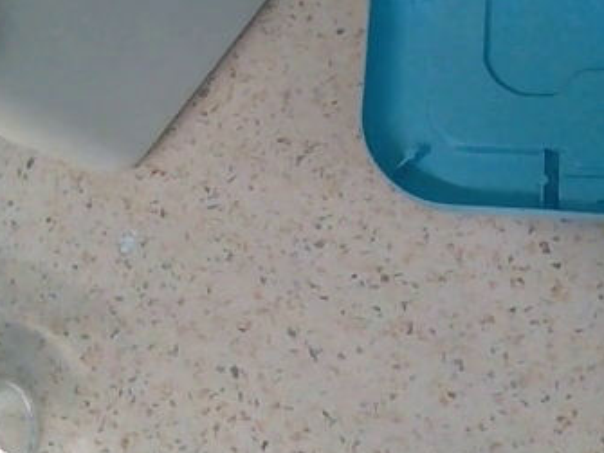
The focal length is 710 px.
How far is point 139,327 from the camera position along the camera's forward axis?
11.26 inches

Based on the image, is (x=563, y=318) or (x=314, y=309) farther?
(x=314, y=309)

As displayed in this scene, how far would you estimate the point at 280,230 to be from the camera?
0.278m

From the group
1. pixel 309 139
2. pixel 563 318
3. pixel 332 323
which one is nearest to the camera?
pixel 563 318

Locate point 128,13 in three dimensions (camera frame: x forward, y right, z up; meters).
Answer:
(0.235, -0.056, 0.069)

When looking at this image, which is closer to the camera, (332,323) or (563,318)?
(563,318)

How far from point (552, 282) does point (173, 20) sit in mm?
163

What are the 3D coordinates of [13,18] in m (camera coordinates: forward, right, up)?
(0.200, -0.079, 0.057)

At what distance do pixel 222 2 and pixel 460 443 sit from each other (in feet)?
0.603

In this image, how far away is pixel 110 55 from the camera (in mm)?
242

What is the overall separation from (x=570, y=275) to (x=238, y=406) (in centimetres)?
13.0

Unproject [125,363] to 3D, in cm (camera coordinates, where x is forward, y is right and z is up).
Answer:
(28.4, -6.9, -5.4)

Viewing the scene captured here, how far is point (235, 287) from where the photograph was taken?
27.8 centimetres

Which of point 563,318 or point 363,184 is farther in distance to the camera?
point 363,184

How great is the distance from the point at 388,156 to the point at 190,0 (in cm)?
9.1

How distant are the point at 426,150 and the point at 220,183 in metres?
0.085

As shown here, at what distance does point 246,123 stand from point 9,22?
0.363 ft

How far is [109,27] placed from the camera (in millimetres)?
232

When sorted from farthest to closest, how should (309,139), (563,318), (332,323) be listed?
(309,139), (332,323), (563,318)

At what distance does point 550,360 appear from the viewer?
0.777 feet

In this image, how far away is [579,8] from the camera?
258 millimetres

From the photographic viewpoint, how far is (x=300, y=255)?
27.3cm

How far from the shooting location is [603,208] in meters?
0.237
